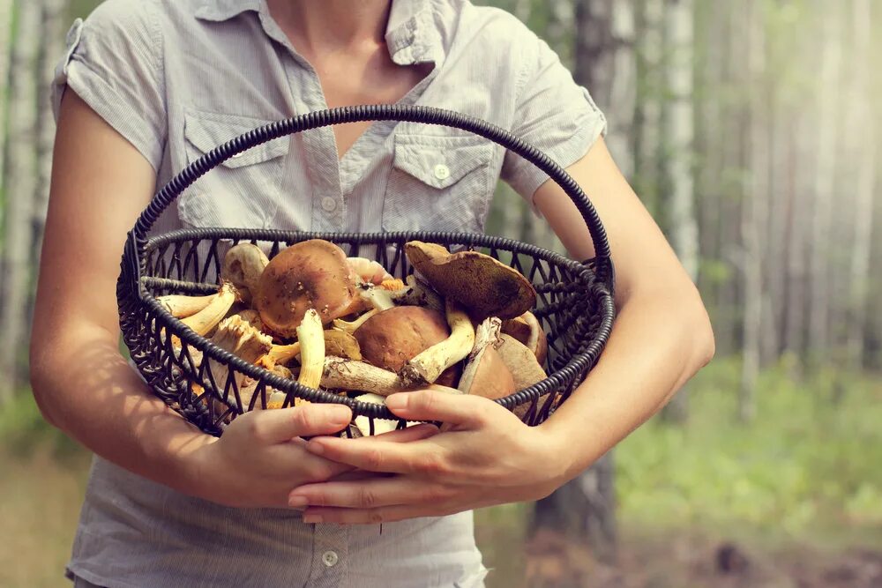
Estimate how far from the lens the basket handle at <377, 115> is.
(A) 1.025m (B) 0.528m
A
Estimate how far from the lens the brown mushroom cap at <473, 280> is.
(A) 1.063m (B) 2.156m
A
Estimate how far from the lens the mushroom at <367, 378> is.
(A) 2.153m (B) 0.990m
B
